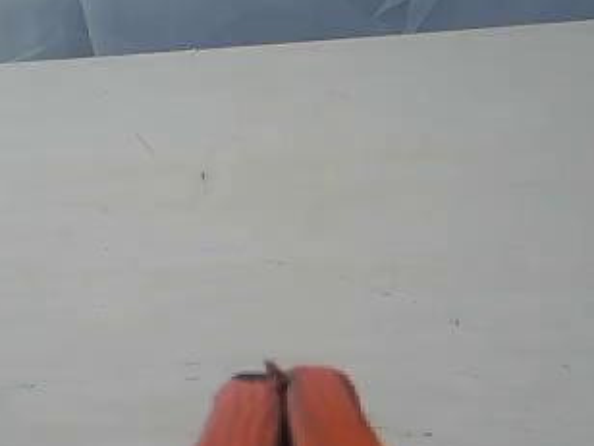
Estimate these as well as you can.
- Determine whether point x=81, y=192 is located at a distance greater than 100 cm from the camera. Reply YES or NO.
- NO
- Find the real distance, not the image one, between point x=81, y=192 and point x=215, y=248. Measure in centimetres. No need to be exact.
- roughly 10 cm
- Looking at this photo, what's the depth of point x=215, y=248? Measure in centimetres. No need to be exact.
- roughly 48 cm
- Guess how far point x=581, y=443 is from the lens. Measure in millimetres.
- roughly 355 mm
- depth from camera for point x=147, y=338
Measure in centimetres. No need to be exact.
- roughly 42 cm
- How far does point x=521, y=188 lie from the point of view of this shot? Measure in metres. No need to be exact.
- roughly 0.50 m
